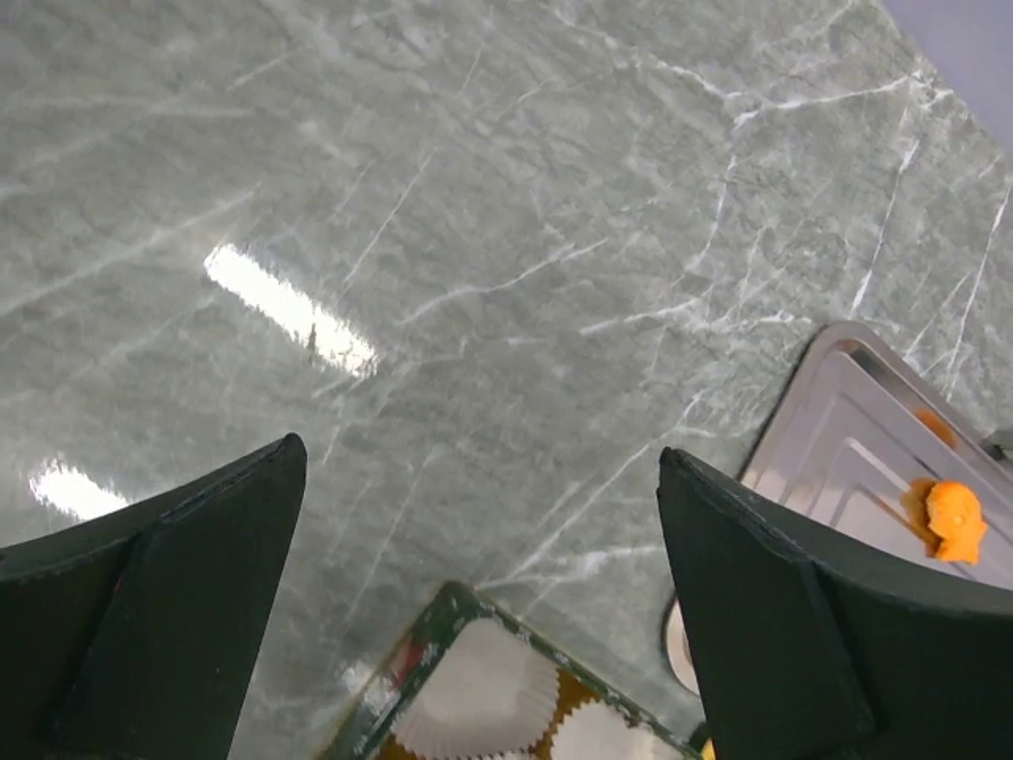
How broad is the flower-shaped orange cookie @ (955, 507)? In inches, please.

1.4

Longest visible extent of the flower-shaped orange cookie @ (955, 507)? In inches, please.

2.2

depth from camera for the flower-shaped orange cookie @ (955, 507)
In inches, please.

16.6

